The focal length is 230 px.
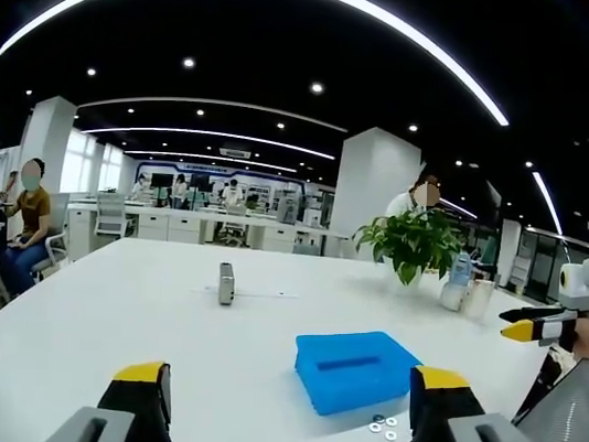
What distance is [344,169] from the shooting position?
368.7 cm

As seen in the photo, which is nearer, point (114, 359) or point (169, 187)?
point (114, 359)

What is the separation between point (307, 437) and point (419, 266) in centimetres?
65.3

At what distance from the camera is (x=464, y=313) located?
0.583 meters

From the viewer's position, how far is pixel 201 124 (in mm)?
4350

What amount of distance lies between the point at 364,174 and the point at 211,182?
3608 millimetres

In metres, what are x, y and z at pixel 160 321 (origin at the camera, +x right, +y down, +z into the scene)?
(-0.245, 0.173, 0.342)

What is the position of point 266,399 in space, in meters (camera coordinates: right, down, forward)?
(-0.035, 0.214, 0.219)

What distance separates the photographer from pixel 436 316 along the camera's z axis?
0.569 metres

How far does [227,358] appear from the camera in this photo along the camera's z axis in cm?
28.8

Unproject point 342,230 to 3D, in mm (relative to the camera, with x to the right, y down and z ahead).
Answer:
(720, 142, 3448)

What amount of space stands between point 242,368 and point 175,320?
0.172 m

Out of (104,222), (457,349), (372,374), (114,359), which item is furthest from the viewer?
(104,222)

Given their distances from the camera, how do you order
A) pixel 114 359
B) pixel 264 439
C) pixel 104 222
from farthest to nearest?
pixel 104 222
pixel 114 359
pixel 264 439

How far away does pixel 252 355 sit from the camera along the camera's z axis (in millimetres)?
309

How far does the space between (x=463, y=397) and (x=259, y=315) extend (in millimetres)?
443

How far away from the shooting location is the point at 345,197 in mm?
3536

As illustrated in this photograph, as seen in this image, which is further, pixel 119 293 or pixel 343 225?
pixel 343 225

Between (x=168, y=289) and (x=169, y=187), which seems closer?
(x=168, y=289)

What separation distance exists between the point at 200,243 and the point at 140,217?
815 mm

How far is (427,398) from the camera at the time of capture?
6.2 centimetres

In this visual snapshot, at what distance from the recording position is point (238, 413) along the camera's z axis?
0.186 metres

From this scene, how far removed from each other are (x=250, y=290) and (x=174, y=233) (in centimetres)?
214.1
